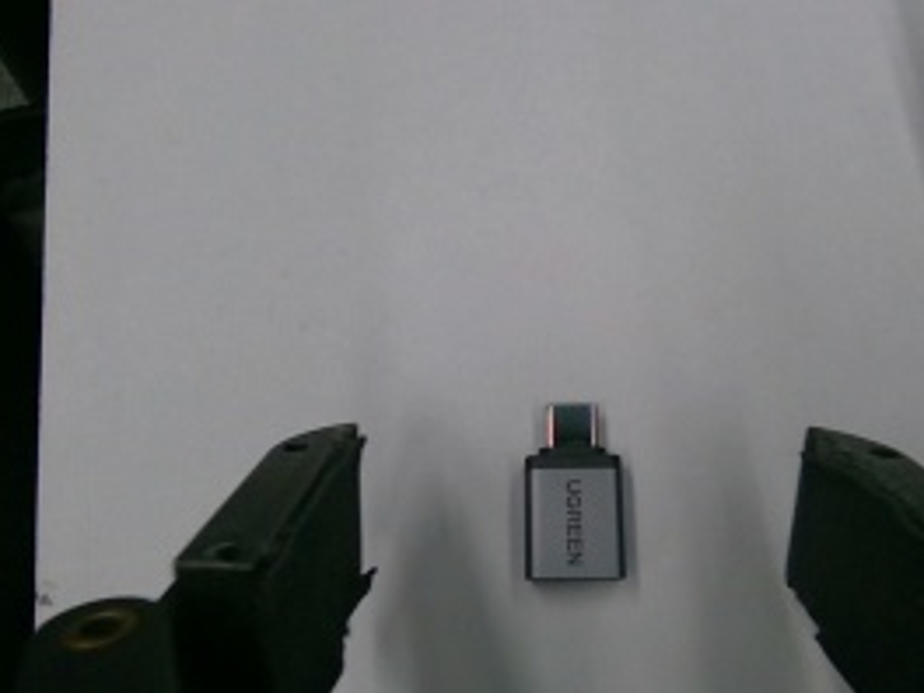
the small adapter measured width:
0.014 m
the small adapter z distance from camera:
0.111 m
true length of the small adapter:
0.026 m
